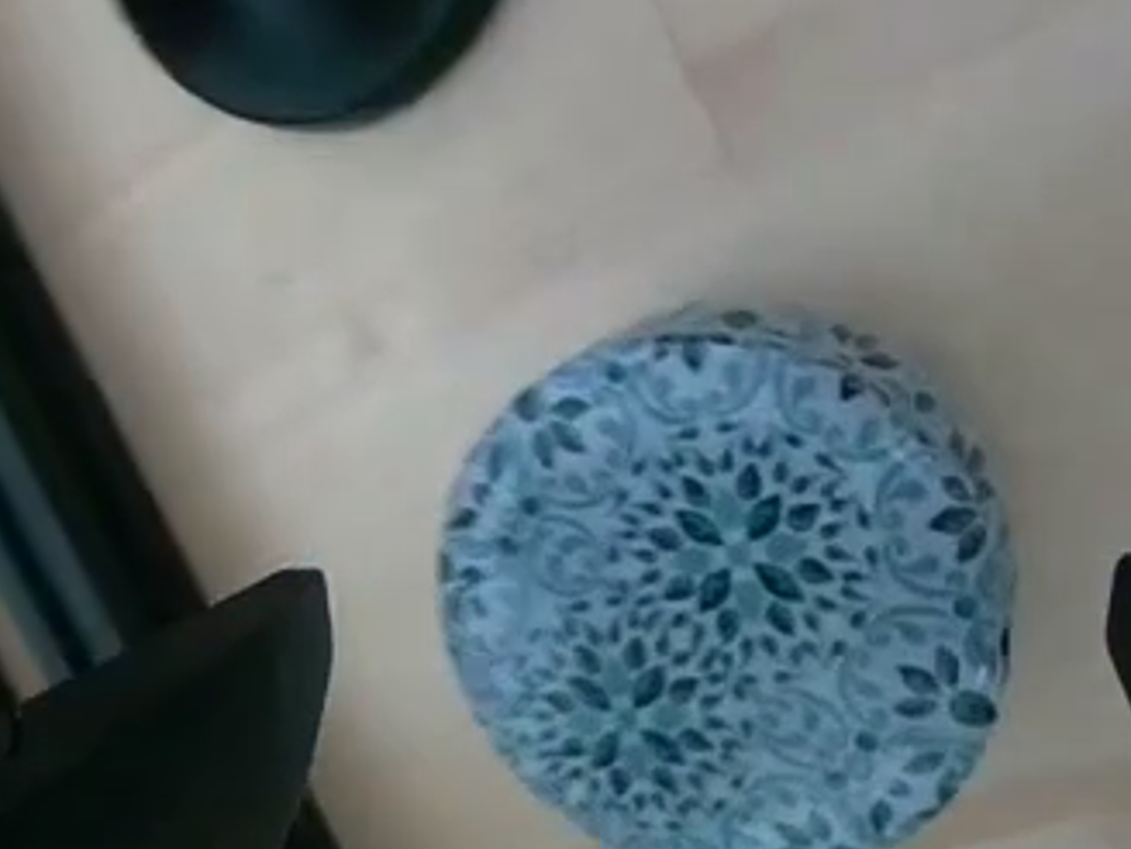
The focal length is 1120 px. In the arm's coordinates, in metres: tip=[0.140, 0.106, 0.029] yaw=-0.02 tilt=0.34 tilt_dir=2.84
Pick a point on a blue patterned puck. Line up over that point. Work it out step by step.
Blue patterned puck: at (732, 584)
Where the gripper would land: (742, 551)
Gap right in the image: about -0.001 m
Gap up in the image: about -0.004 m
Image right, in the arm's axes = (cos(yaw), sin(yaw)) = (cos(-0.02), sin(-0.02)) = (1.000, -0.020)
Image up, in the arm's axes = (-sin(yaw), cos(yaw)) = (0.020, 1.000)
Move = gap right * image right + gap up * image up = -0.001 * (1.000, -0.020) + (-0.004) * (0.020, 1.000) = (-0.001, -0.004) m
New position = tip + move = (0.140, 0.106) + (-0.001, -0.004) = (0.139, 0.102) m
Distance to move = sqrt((-0.001)^2 + (-0.004)^2) = 0.004 m
Lined up before moving (within 0.02 m)? 0.004 < 0.02, so yes
